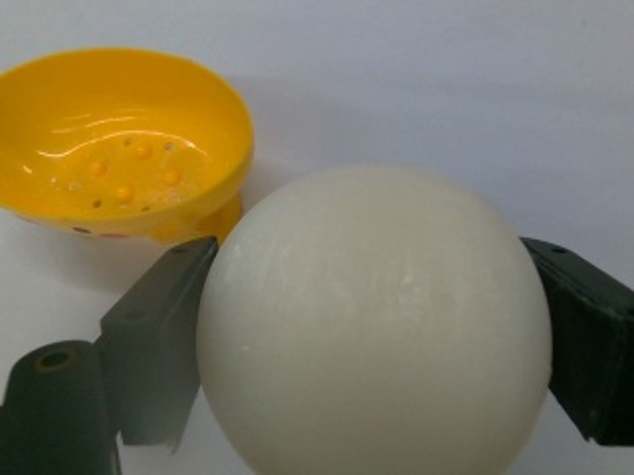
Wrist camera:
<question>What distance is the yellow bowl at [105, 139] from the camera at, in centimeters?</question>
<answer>19</answer>
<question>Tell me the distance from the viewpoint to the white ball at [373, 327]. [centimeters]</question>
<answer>7</answer>
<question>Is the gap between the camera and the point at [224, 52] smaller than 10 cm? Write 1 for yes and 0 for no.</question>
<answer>0</answer>
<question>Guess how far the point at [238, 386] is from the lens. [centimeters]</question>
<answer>7</answer>
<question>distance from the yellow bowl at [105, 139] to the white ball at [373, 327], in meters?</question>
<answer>0.17</answer>
